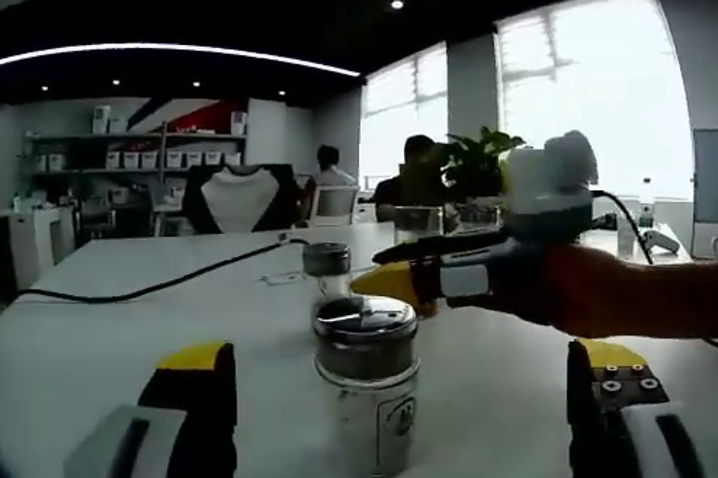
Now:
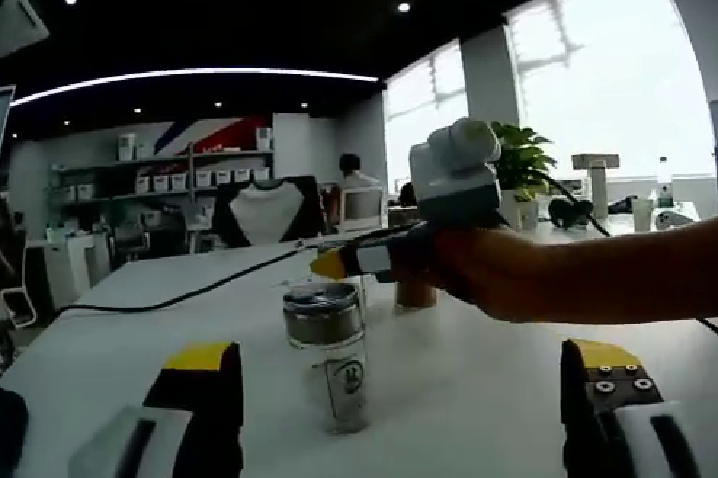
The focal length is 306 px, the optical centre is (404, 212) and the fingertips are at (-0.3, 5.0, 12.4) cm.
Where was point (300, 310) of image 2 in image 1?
[342, 338]
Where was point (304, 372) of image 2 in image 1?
[334, 407]
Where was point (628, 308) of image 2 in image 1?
[692, 327]
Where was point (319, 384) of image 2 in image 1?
[358, 424]
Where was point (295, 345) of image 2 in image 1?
[327, 376]
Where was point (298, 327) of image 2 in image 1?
[337, 358]
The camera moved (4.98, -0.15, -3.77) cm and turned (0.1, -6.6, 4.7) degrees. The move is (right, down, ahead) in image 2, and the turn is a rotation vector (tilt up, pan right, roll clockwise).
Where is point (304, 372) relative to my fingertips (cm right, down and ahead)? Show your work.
Same point in image 1: (334, 407)
Lens distortion: too large to triangulate
Depth ≈ 15.0 cm
Right of the camera ≈ -5.6 cm
Down from the camera ≈ 9.1 cm
From the fingertips = (right, down, depth) - fingertips = (-5.6, 9.1, 15.0) - (-0.3, 5.0, 12.4) = (-5.3, 4.1, 2.6) cm
Would the fingertips close on that exact spot? no
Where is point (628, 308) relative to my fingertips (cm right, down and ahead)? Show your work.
Same point in image 1: (692, 327)
Lens distortion: too large to triangulate
Depth ≈ 14.1 cm
Right of the camera ≈ 13.5 cm
Down from the camera ≈ 5.8 cm
From the fingertips = (right, down, depth) - fingertips = (13.5, 5.8, 14.1) - (-0.3, 5.0, 12.4) = (13.8, 0.8, 1.7) cm
Would the fingertips close on that exact spot? no
